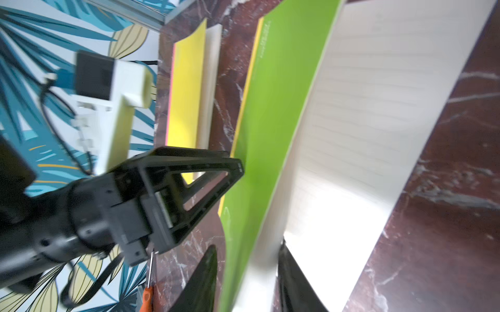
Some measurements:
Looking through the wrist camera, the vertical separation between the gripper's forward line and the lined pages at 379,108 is 6 cm up.
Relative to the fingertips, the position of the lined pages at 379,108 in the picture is higher.
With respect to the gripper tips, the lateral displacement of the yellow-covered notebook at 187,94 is 10 cm to the left.
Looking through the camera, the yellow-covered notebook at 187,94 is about 29 cm away.
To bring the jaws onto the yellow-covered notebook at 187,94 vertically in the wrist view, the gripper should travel 4 cm up.
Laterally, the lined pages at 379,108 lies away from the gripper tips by 8 cm to the right.
